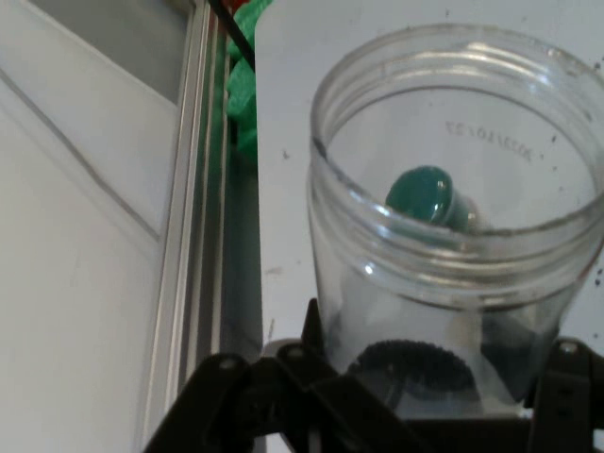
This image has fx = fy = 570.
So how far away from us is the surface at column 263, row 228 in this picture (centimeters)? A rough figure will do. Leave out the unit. 53
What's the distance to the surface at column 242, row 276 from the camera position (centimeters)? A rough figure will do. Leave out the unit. 80
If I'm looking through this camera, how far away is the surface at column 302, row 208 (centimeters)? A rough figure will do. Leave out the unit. 50
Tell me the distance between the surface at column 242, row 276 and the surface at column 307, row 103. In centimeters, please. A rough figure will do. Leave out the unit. 30
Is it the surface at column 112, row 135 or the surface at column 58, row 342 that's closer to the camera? surface at column 58, row 342
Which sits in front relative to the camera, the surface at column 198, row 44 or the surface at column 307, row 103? surface at column 307, row 103
